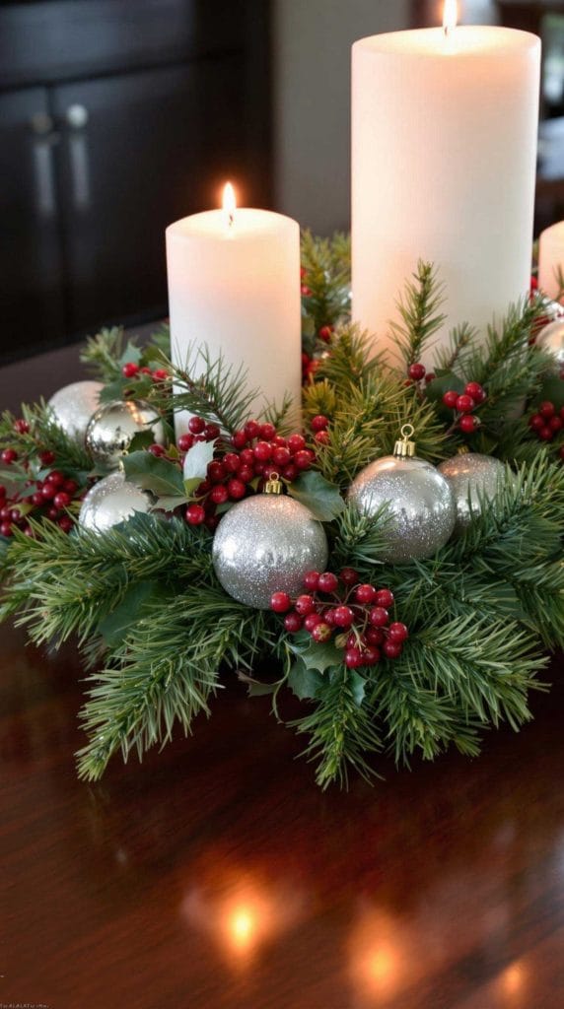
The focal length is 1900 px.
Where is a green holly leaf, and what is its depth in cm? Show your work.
Location: (155, 475)
Edges: (124, 456), (184, 495)
Span in the image = √((184 − 124)² + (495 − 456)²) = 72 px
True span ≈ 4.0 cm
Distance = focal length × true span / span in the image = 1900 × 4.0 / 72 = 105.6 cm
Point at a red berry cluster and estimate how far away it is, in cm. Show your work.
Location: (344, 617)
Edges: (274, 592), (403, 640)
Span in the image = √((403 − 274)² + (640 − 592)²) = 138 px
True span ≈ 7.2 cm
Distance = focal length × true span / span in the image = 1900 × 7.2 / 138 = 99.1 cm
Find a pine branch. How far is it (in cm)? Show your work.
Location: (419, 312)
Edges: (405, 369), (429, 262)
Span in the image = √((429 − 405)² + (369 − 262)²) = 110 px
True span ≈ 6.6 cm
Distance = focal length × true span / span in the image = 1900 × 6.6 / 110 = 114.0 cm
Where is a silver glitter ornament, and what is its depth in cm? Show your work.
Location: (406, 502)
Edges: (387, 455), (429, 556)
Span in the image = √((429 − 387)² + (556 − 455)²) = 109 px
True span ≈ 6.0 cm
Distance = focal length × true span / span in the image = 1900 × 6.0 / 109 = 104.6 cm
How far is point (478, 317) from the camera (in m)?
1.18
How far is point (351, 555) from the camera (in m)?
1.05
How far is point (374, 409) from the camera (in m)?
1.11
